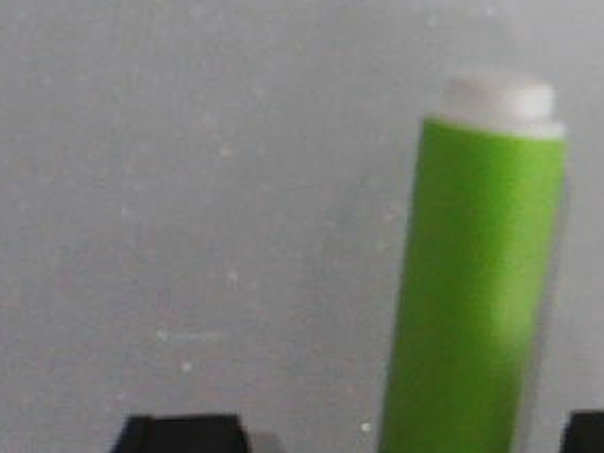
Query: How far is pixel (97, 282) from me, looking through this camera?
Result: Estimated at 12.4 centimeters.
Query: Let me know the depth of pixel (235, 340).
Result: Somewhere near 12.4 centimeters.
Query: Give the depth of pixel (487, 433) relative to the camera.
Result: 10.8 centimeters from the camera.
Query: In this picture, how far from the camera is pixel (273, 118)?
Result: About 11.9 centimeters.
